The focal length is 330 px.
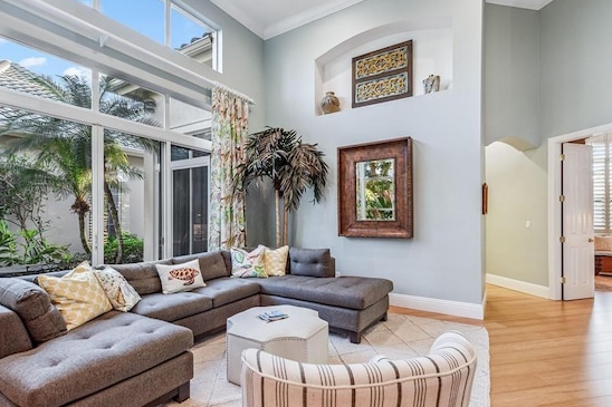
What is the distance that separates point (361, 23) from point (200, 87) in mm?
2446

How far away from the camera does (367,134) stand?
15.5 ft

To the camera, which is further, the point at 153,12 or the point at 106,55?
the point at 153,12

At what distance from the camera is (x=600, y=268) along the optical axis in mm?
6525

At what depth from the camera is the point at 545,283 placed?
4910mm

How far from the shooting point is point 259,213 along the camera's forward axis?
18.2 ft

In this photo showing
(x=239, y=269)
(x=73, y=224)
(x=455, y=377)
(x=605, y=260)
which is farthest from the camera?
(x=605, y=260)

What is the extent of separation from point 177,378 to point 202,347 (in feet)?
3.19

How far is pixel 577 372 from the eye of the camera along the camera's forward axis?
2.59 meters

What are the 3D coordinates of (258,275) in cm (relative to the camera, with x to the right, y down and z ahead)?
(-58, 89, 403)

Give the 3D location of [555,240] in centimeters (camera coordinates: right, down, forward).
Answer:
(358, 54, 481)

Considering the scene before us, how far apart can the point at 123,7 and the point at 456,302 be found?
17.1 feet

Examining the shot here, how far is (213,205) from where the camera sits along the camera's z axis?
15.4 feet

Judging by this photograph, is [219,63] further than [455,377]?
Yes

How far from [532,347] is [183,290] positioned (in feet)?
11.2

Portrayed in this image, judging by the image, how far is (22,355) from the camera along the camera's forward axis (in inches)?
70.7

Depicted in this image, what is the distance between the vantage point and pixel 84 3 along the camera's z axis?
3370 millimetres

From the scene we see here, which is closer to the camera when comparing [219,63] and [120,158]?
[120,158]

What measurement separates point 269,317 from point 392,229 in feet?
7.87

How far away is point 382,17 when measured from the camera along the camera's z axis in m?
4.64

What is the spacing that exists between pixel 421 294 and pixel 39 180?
440 centimetres

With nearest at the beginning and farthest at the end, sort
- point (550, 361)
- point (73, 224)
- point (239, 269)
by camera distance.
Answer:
1. point (550, 361)
2. point (73, 224)
3. point (239, 269)

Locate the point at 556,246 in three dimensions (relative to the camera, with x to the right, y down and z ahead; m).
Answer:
(3.60, 0.63, 4.81)
